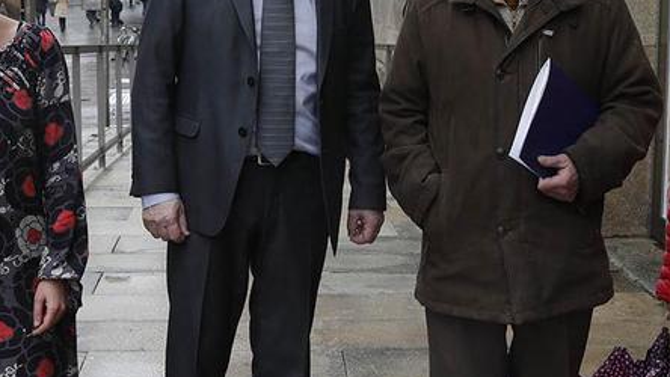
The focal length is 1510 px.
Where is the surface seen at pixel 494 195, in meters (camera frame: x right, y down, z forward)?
(0.39, 0.02, 3.66)

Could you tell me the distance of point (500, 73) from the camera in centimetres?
364

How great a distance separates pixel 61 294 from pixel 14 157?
0.35 meters

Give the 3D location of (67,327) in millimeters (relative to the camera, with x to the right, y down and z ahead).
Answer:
(-668, 348, 3788)

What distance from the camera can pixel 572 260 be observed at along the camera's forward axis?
3.69 m

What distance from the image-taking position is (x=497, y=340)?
375 centimetres

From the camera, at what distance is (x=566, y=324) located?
3.74 m

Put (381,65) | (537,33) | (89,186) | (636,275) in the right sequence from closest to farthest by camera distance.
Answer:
(537,33) → (636,275) → (89,186) → (381,65)

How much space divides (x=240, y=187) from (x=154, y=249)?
5172mm

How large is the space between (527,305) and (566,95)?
1.69 feet

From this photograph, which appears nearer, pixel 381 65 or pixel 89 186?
pixel 89 186

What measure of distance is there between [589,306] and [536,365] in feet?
0.65

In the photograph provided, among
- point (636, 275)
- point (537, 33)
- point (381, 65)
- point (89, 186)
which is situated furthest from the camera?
point (381, 65)

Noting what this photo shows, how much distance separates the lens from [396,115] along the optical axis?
381 cm

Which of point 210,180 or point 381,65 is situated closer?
point 210,180

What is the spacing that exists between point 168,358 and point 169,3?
0.99 meters

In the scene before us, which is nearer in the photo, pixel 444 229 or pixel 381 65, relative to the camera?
pixel 444 229

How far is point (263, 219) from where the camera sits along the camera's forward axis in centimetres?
418

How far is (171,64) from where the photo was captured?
13.4 feet

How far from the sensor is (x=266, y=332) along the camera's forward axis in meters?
4.30

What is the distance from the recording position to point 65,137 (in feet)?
12.3

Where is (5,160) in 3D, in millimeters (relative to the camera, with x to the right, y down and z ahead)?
(-788, -67, 3629)

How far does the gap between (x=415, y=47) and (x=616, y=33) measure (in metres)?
0.50
